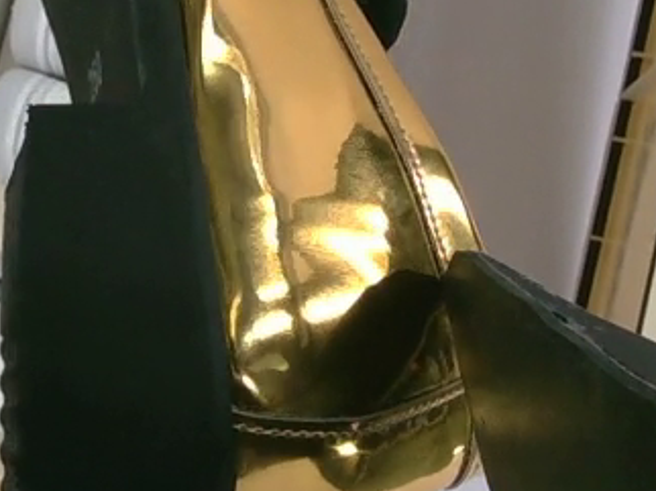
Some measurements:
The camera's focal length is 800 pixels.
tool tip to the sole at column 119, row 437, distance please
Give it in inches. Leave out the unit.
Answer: 1.6
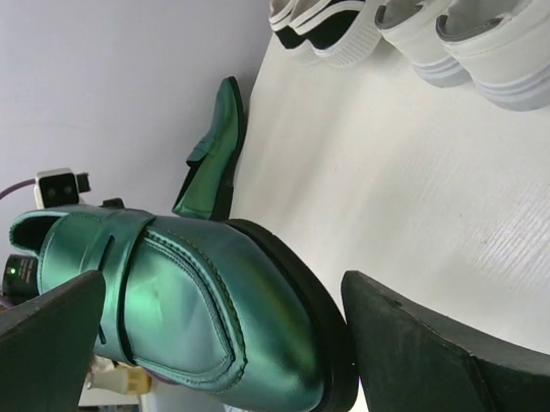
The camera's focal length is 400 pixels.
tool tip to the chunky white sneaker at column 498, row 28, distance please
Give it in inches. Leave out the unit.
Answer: 8.3
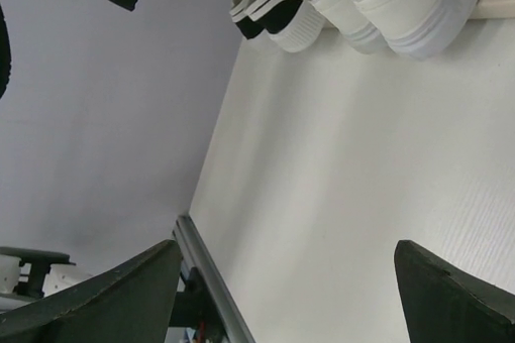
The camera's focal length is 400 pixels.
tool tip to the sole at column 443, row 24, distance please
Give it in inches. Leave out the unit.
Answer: 9.6
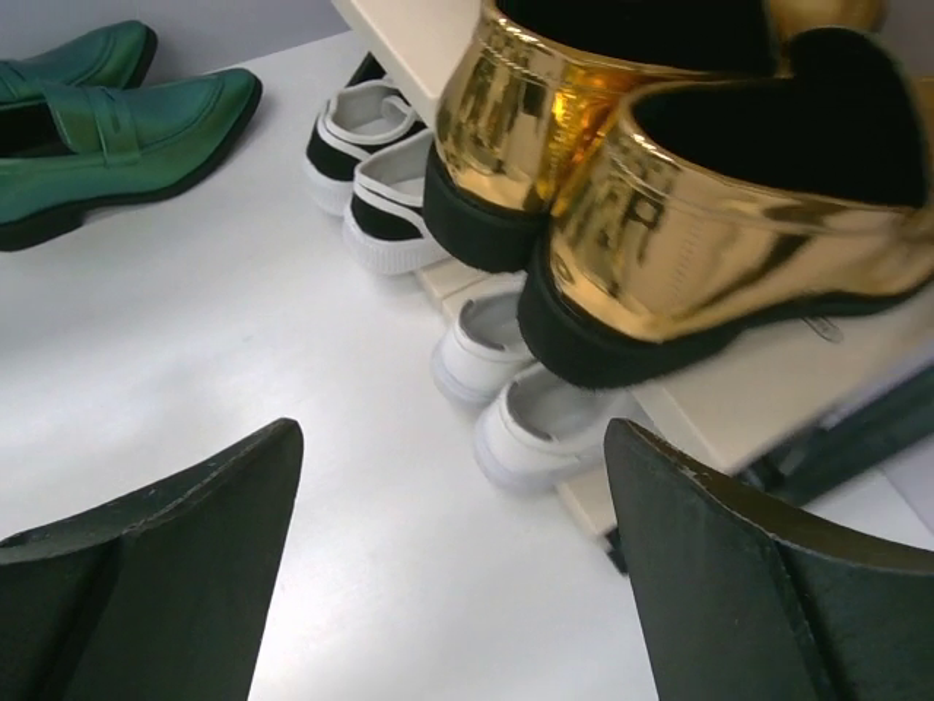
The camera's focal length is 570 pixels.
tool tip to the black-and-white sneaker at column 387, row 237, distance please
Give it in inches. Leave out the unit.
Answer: 13.1
